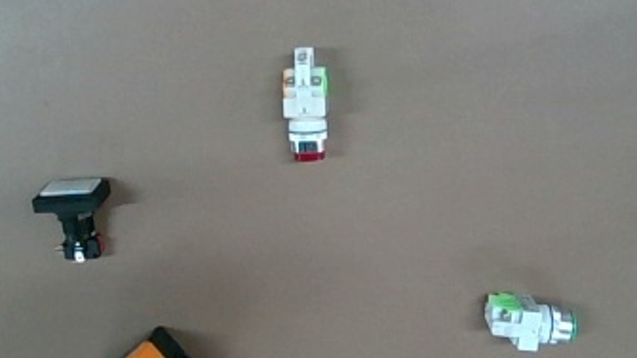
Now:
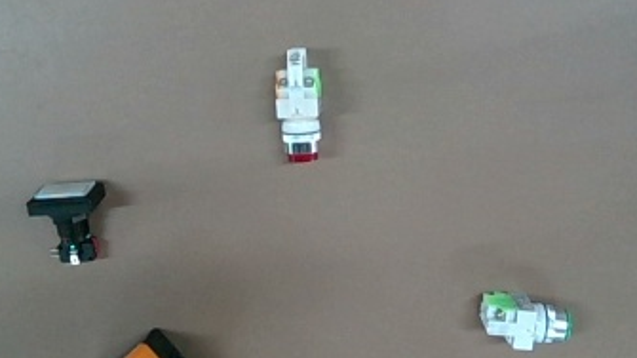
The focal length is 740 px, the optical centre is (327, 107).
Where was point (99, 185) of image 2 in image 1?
[105, 182]
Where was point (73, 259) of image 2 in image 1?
[78, 257]
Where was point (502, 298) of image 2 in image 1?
[507, 298]
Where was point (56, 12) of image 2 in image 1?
[62, 9]
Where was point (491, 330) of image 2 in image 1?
[496, 331]
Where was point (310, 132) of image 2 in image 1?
[317, 131]
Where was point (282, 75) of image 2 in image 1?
[289, 74]
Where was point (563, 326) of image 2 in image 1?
[568, 327]
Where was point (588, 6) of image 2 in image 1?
[595, 6]
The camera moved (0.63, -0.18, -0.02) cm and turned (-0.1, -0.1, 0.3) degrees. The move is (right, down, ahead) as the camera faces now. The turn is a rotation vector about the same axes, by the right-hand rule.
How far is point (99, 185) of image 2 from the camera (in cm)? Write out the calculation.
In image 1: (105, 182)
Lens distortion: small
With the camera's turn undone = (105, 182) rotated by (0.1, 0.1, -0.3) degrees = (107, 182)
Parallax in x = 107 - 99 = 8 px, too small to triangulate
Depth ~ 57.0 cm
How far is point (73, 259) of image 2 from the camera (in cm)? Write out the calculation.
In image 1: (78, 257)
Lens distortion: small
With the camera's turn undone = (78, 257) rotated by (0.1, 0.1, -0.3) degrees = (80, 257)
Parallax in x = 80 - 73 = 7 px, too small to triangulate
Depth ~ 56.8 cm
